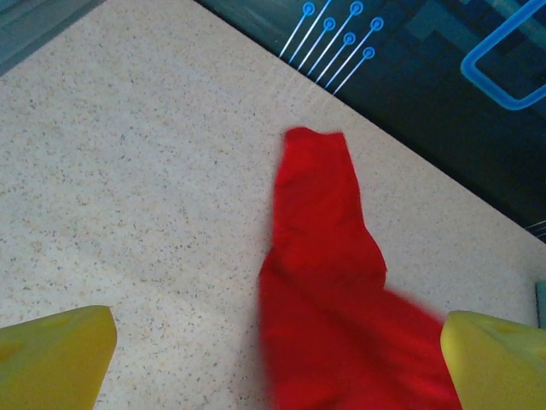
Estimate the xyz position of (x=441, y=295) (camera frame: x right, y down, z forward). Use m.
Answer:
(0.242, 0.130, 0.473)

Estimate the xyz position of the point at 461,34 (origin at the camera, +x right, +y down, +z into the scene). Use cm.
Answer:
(25.6, -23.1, 44.8)

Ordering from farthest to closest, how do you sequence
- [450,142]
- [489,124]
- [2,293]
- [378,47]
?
[450,142], [489,124], [378,47], [2,293]

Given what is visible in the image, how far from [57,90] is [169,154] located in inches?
5.06

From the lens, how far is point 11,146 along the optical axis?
11.78 inches

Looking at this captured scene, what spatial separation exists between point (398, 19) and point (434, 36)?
56 mm

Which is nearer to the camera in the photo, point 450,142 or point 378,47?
point 378,47

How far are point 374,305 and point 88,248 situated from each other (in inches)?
11.84

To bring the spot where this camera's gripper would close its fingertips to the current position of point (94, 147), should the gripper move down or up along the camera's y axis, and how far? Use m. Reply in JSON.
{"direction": "up", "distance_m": 0.092}

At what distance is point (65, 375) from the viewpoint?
0.07 meters

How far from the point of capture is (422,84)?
0.51 m

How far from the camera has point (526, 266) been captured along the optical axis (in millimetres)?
610

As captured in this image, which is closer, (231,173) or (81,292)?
(81,292)

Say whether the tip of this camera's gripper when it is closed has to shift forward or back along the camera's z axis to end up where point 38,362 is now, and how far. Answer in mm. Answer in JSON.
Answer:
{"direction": "back", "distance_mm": 27}

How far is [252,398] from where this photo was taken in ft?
0.99

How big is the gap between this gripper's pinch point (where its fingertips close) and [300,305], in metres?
0.27

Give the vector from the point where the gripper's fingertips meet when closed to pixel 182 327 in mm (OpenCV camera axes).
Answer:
(-84, 77, 207)

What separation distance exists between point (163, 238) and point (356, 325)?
222mm

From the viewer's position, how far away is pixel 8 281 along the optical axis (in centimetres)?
25.7

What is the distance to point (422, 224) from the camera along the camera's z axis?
52.1 centimetres

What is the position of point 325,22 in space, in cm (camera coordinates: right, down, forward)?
(7.7, -26.7, 48.4)

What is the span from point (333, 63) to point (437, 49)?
151mm

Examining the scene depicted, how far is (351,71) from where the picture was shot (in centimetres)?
53.0

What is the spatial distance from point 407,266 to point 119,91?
432mm

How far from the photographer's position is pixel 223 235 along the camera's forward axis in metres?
0.36

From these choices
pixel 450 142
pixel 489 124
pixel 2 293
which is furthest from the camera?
pixel 450 142

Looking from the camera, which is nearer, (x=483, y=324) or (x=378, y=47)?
(x=483, y=324)
